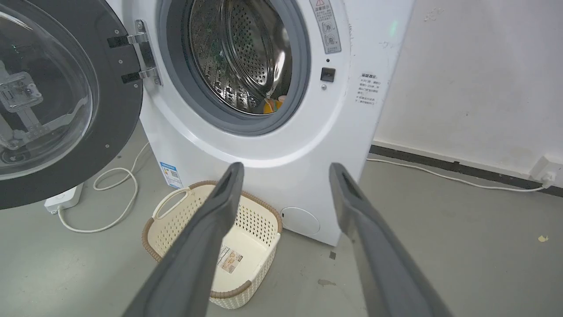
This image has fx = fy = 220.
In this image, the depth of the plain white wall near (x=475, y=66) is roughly 26.2 in.
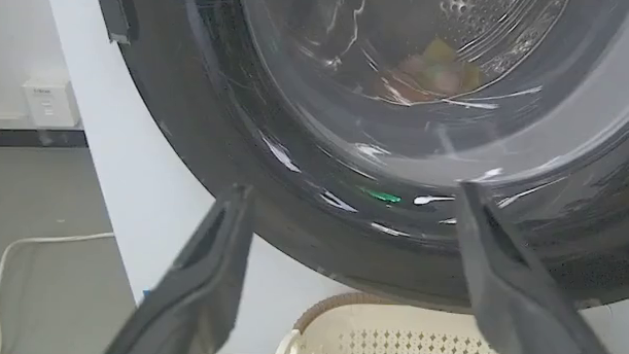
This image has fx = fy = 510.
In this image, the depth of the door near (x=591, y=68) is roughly 16.1 in.
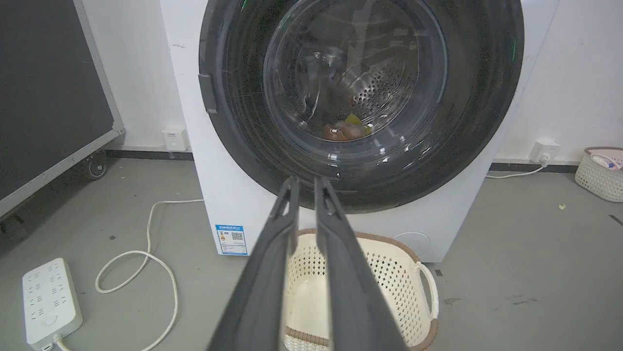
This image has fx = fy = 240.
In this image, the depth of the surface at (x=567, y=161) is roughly 42.1 in.
